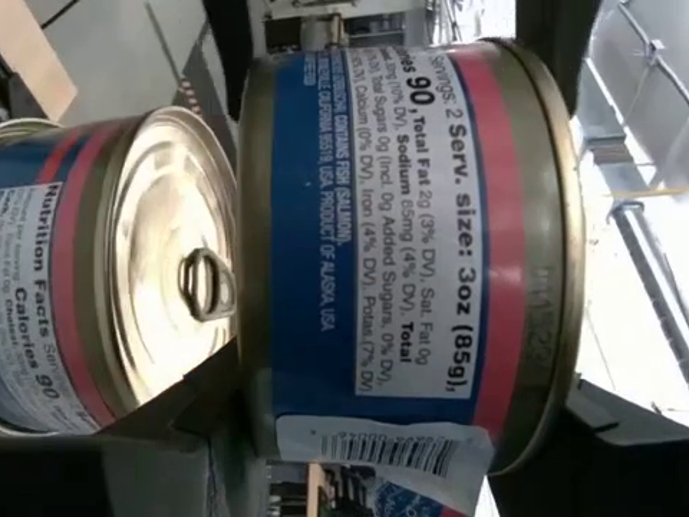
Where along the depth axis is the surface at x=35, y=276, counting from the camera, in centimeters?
8.5 cm
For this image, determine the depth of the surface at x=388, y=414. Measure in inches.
2.7 in
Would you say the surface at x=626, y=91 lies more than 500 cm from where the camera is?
no
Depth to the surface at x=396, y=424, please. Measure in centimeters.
6.9 cm
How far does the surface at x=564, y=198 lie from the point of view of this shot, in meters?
0.064 m
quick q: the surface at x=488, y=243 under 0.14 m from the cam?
yes
